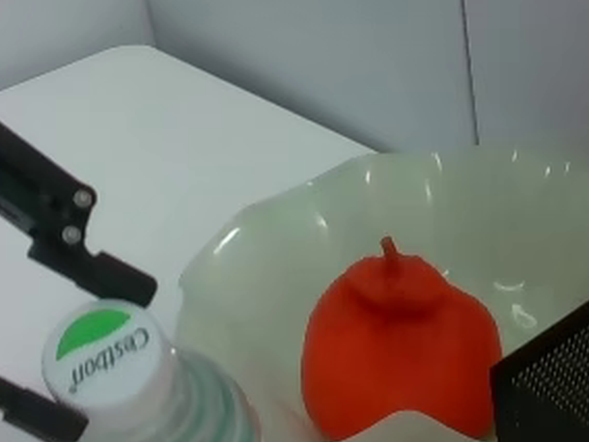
Say which is more distant from the camera: pixel (249,436) or the orange near (393,341). Tell me briefly. The orange near (393,341) lies farther out.
How far is pixel (65,106) from me, looking through this camera, in meters? Tell me briefly. Maybe 0.883 m.
How far into the scene is the pale green fruit plate near (571,216), counting from the camera, in meters? Tell me briefly. 0.580 m, roughly.
Roughly how much farther back than pixel (251,349) is pixel (110,84), in meters? Tell me briefly. It's 0.344 m farther away.
Find the difference in distance from the camera, pixel (378,11) versus pixel (558,301). Use meters. Tell me briefly. by 0.119 m
Report the depth value at pixel (324,258). Use meters. Tell me briefly. It's roughly 0.609 m from the lens.
Tell me how far it is between the orange near (393,341) and the pale green fruit plate near (571,216). Use meters. Tell me briefly. It's about 0.126 m.
Can you measure pixel (558,301) to pixel (65,106), in meters? Tell me briefly. I get 0.430 m.
